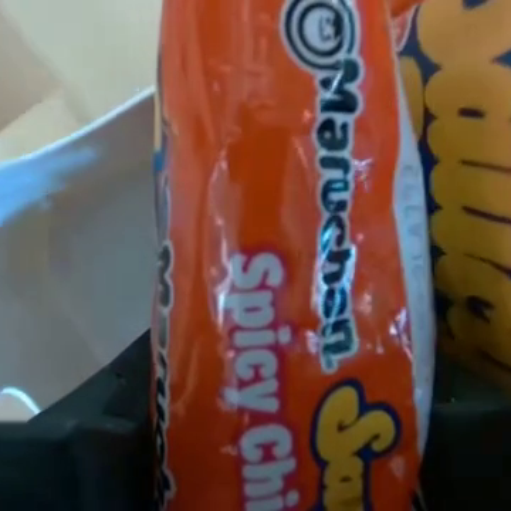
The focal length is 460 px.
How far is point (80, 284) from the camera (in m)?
0.151
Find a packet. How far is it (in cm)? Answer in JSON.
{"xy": [294, 328], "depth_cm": 5.3}
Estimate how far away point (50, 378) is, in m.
0.152
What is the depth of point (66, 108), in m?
0.150
